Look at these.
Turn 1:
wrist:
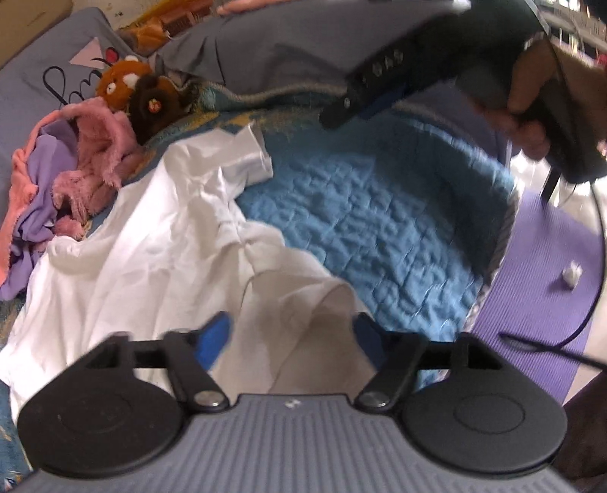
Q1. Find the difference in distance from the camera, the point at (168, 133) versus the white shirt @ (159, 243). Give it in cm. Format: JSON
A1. {"answer_cm": 25.0}

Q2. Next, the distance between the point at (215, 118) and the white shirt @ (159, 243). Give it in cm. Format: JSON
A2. {"answer_cm": 32.6}

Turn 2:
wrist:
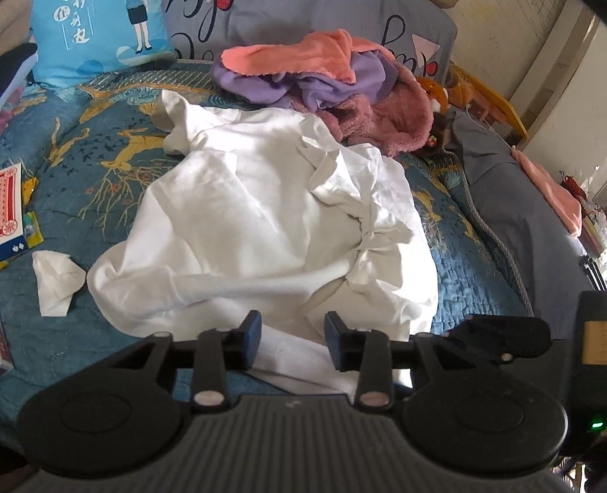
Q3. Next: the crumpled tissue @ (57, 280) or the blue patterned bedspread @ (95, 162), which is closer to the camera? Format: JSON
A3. {"answer": "crumpled tissue"}

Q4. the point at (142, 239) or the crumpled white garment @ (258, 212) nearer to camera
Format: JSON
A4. {"answer": "point at (142, 239)"}

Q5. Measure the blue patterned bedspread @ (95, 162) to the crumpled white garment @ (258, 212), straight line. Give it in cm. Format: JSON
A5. {"answer_cm": 21.4}

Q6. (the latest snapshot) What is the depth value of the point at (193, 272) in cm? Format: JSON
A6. {"answer_cm": 19.7}

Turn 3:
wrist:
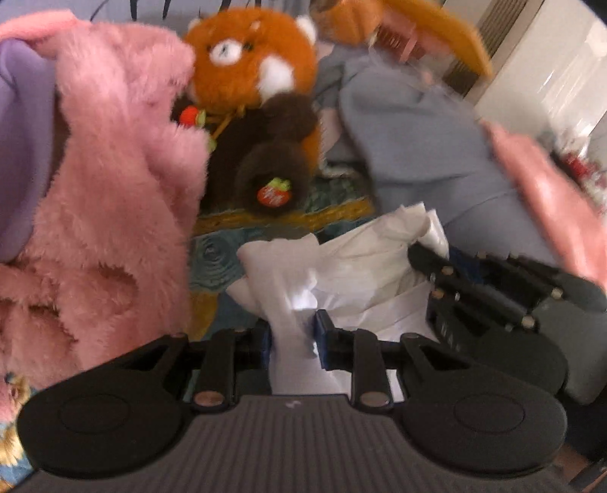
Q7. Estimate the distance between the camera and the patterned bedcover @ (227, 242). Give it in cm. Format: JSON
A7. {"answer_cm": 26.3}

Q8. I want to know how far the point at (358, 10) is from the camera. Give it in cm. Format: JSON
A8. {"answer_cm": 26.2}

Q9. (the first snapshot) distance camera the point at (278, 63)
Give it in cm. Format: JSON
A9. {"answer_cm": 38.2}

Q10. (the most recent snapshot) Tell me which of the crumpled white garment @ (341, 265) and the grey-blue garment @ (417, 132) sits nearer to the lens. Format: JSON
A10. {"answer": "crumpled white garment"}

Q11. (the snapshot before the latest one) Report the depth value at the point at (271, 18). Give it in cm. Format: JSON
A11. {"answer_cm": 50.3}

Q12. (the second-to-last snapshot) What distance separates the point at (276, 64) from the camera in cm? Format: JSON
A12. {"answer_cm": 39.1}

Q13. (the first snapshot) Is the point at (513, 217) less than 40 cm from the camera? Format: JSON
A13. {"answer": true}

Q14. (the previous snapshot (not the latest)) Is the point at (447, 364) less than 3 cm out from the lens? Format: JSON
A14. {"answer": false}

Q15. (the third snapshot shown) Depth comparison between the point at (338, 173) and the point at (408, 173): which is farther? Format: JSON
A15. {"answer": "point at (338, 173)"}

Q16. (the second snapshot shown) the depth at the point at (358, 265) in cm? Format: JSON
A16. {"answer_cm": 22.9}

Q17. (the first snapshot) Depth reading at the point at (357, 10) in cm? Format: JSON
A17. {"answer_cm": 26.1}

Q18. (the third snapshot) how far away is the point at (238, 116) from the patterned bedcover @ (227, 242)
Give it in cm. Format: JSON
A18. {"answer_cm": 11.6}

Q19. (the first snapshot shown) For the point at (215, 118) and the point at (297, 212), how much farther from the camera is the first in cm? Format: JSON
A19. {"answer_cm": 22.3}

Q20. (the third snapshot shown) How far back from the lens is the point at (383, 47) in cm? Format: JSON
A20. {"answer_cm": 34.4}

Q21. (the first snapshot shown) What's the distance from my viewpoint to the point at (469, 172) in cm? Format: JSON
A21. {"answer_cm": 20.3}

